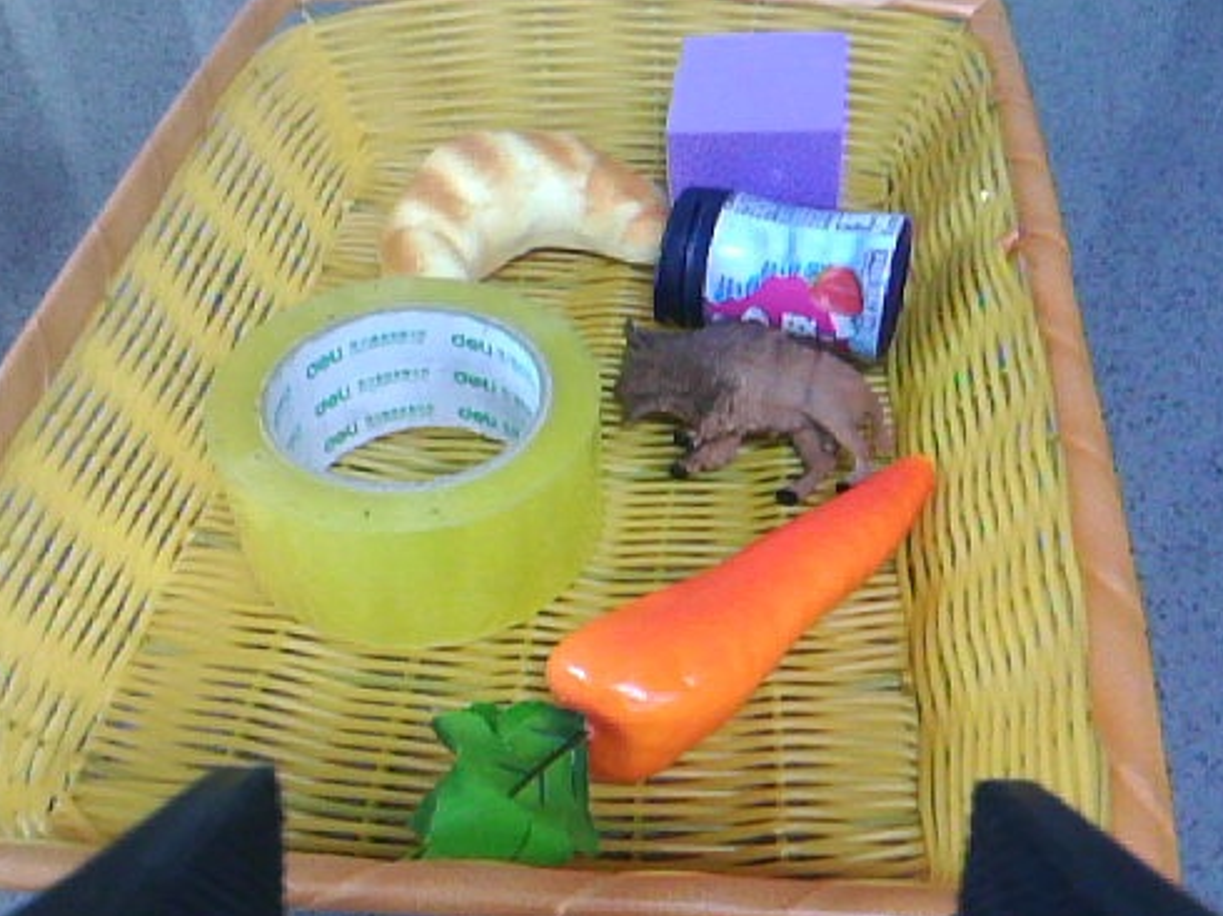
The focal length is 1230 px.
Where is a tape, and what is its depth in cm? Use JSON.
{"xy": [408, 453], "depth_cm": 40.0}
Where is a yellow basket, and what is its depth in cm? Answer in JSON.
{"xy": [1037, 467], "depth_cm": 32.0}
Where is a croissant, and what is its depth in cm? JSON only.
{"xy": [515, 198], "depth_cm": 43.7}
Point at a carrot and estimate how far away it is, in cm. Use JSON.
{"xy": [737, 617], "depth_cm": 31.1}
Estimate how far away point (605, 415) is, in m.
0.41
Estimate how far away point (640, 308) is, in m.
0.44
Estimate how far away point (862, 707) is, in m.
0.33
